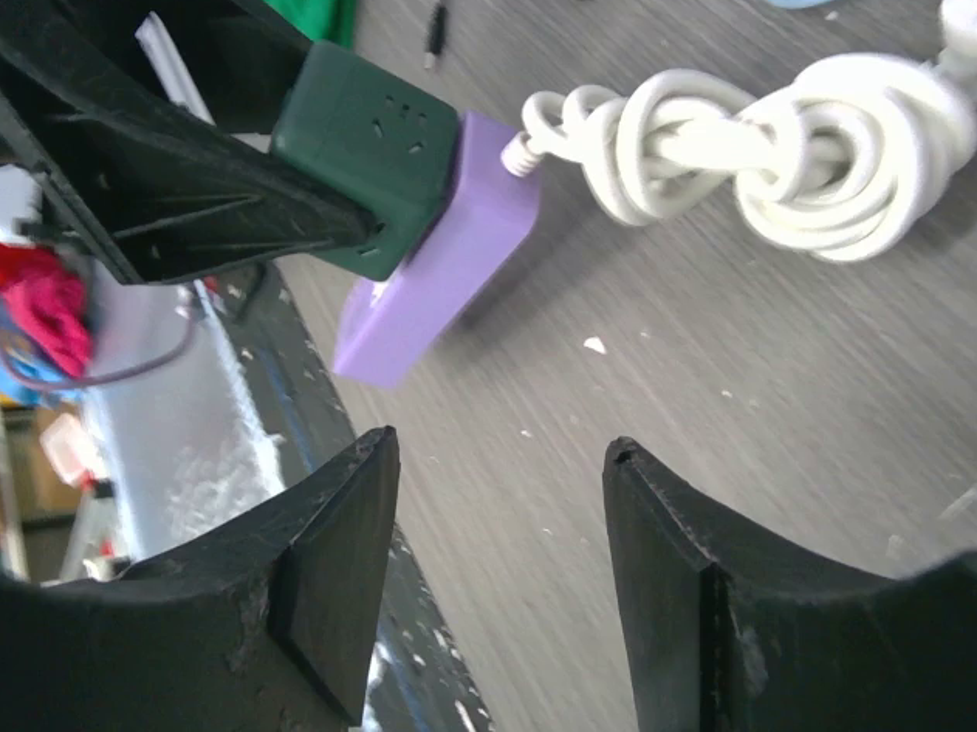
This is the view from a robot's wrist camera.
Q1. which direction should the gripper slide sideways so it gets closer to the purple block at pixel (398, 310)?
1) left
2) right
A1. 1

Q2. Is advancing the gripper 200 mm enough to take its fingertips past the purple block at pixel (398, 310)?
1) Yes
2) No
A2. 1

